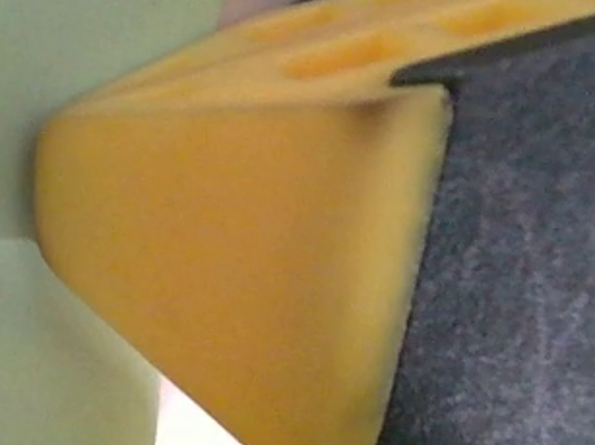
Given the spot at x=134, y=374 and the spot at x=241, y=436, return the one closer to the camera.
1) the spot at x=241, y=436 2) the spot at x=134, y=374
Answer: 1) the spot at x=241, y=436
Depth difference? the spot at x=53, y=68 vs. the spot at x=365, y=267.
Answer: 21 millimetres
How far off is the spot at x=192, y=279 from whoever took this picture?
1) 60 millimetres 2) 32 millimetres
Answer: 1) 60 millimetres
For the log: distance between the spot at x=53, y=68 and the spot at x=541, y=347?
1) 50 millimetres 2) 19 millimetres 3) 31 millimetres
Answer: 1) 50 millimetres
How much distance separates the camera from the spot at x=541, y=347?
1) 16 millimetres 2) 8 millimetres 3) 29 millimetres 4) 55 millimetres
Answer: 4) 55 millimetres
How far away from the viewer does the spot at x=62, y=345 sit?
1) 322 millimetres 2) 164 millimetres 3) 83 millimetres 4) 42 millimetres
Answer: 3) 83 millimetres
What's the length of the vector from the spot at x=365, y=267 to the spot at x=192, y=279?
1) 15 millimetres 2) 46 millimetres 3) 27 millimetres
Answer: 1) 15 millimetres
